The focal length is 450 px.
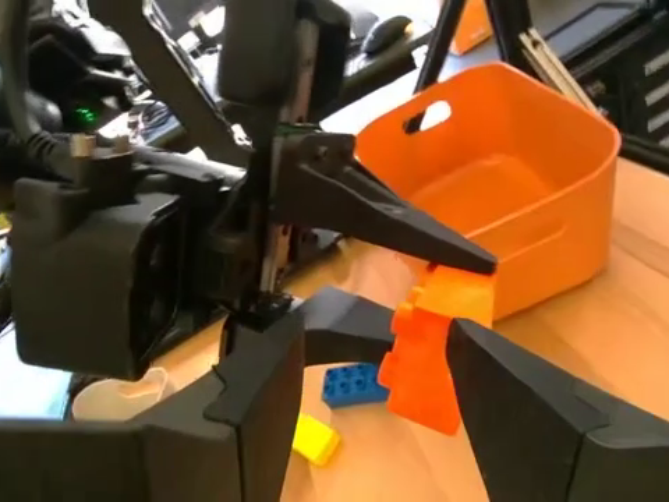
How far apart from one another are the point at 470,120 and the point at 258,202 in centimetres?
44.4

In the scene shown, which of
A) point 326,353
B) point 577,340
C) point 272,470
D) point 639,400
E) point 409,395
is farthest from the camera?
point 577,340

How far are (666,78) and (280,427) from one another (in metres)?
0.760

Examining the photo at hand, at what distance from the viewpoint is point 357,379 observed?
1.338 feet

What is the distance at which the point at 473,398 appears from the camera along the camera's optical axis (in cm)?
8.8

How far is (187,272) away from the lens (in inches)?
6.12

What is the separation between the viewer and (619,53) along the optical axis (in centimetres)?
58.6

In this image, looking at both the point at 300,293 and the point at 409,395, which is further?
the point at 300,293

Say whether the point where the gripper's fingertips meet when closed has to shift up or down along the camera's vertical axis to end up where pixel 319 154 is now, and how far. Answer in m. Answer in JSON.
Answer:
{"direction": "up", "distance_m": 0.056}

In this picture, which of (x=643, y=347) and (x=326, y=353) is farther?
(x=643, y=347)

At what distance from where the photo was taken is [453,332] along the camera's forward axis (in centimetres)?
10.0

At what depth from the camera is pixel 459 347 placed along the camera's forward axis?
9.5 centimetres

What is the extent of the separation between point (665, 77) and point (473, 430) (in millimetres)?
729

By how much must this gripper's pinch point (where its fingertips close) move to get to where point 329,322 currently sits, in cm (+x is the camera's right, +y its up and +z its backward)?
(-1.2, -1.1, -8.5)

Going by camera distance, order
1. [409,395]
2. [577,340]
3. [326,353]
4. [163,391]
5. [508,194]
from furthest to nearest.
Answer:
[508,194] → [163,391] → [577,340] → [326,353] → [409,395]

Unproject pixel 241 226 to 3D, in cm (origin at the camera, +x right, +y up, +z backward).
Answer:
(-3.4, 0.9, -16.8)

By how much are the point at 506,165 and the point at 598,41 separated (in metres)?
0.243

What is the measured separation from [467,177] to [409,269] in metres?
0.157

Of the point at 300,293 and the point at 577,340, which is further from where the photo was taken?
the point at 300,293

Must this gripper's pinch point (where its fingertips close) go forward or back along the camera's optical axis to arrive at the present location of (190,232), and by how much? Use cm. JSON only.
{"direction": "forward", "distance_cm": 4.6}

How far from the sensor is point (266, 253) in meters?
0.180

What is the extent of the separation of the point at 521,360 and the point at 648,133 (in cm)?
73.7

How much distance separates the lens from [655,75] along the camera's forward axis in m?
0.609

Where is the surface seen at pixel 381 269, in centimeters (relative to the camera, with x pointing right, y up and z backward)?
(5.5, -2.2, -53.1)

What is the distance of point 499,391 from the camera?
0.252 ft

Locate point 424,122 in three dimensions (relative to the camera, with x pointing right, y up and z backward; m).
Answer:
(0.111, 0.160, -0.559)

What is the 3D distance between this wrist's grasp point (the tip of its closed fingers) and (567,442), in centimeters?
5.6
